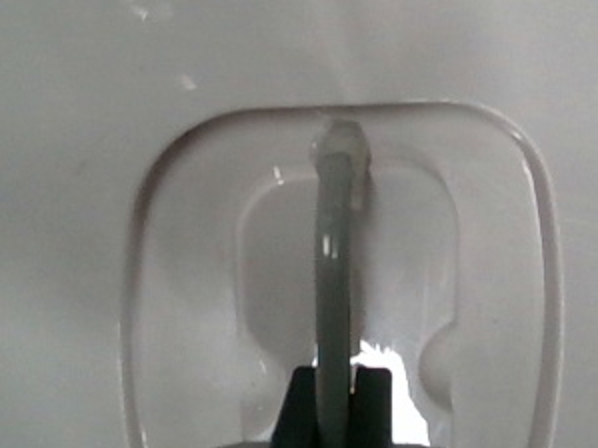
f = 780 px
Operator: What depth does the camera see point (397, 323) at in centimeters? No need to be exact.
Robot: 32
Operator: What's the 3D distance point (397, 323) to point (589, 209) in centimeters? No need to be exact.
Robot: 11
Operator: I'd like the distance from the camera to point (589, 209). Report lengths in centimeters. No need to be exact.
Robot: 35
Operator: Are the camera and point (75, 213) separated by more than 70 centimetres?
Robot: no
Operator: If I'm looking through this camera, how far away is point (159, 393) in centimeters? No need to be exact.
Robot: 31
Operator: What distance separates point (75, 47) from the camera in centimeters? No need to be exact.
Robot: 31
